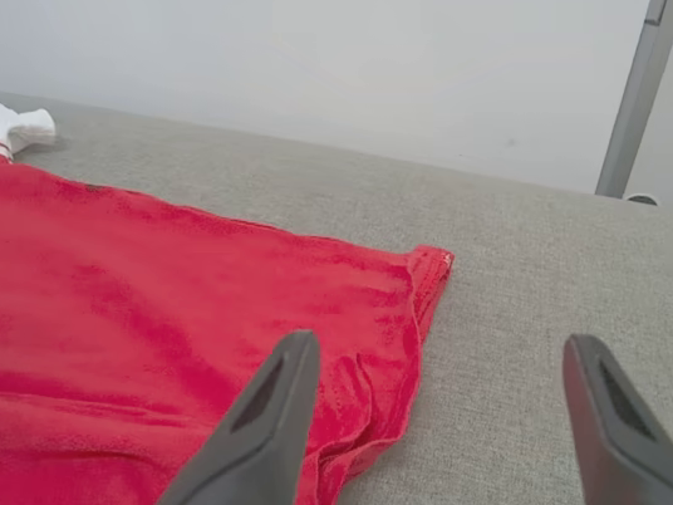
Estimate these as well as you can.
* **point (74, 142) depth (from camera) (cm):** 45.6
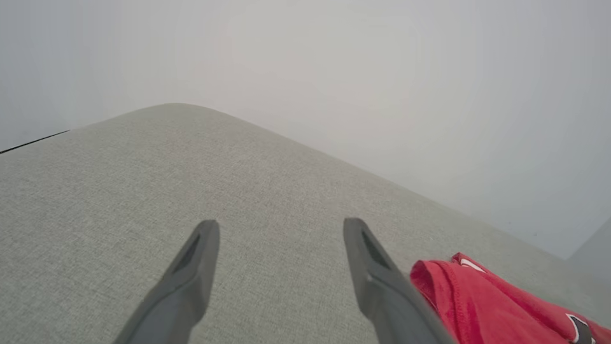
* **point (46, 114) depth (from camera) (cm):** 80.3
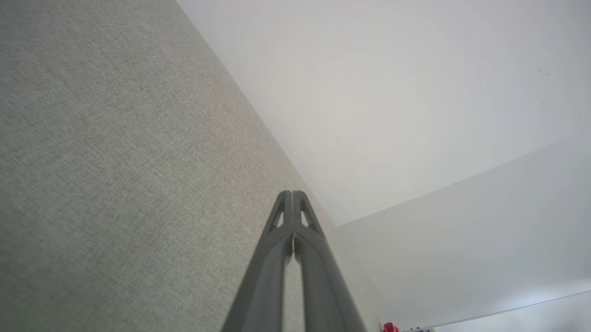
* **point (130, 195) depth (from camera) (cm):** 16.4
